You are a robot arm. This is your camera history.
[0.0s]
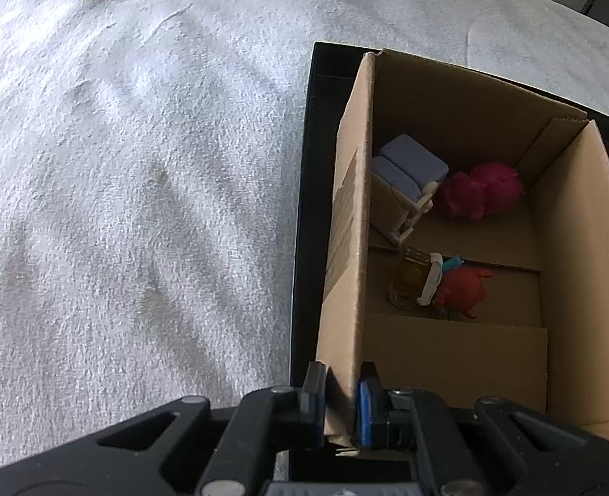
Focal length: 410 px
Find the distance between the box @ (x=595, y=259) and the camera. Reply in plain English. 7.7 in.
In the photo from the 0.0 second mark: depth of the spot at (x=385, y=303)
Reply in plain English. The depth is 9.3 in.
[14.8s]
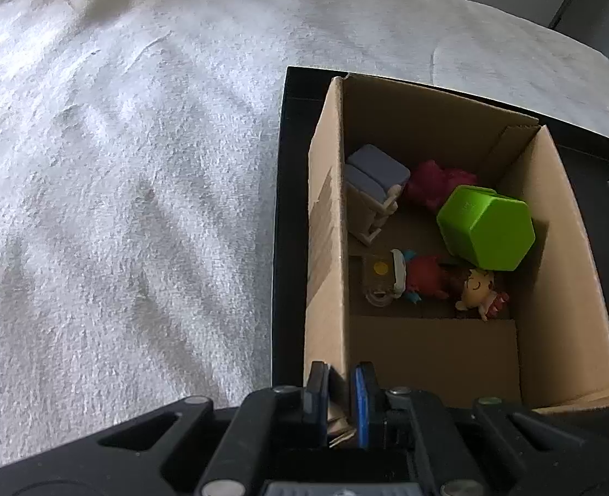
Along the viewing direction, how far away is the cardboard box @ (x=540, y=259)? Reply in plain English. Around 9.3 in.
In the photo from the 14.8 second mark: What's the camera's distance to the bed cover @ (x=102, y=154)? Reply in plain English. I'd estimate 12.3 in.
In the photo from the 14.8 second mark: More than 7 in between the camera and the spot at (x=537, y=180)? yes
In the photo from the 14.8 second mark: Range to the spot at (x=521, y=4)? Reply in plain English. It's roughly 52.5 in from the lens.
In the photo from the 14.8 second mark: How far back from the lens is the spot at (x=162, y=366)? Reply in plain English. Around 9.2 in.
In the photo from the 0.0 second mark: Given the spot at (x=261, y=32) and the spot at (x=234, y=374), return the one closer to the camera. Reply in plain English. The spot at (x=234, y=374) is closest.
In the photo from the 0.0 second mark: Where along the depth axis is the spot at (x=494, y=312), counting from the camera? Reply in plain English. Approximately 9.5 in.
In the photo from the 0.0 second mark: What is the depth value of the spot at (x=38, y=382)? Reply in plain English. Maybe 8.2 in.
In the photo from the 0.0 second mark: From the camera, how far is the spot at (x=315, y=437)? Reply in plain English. 3.8 in.
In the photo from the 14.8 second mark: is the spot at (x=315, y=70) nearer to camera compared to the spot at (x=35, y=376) no
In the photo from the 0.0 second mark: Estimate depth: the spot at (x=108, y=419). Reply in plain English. The spot at (x=108, y=419) sits about 8.1 in away.
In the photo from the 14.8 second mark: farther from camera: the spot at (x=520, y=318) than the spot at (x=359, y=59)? no
